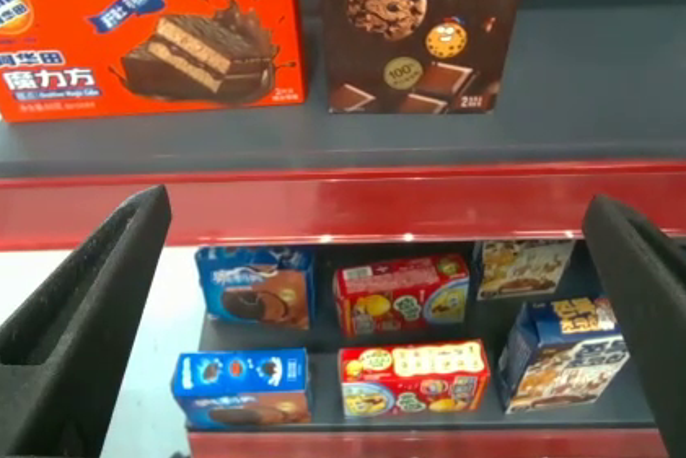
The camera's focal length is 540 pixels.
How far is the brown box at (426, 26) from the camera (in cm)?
24.0
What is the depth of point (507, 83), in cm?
29.3
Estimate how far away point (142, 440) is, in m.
1.121
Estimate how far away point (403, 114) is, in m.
0.279
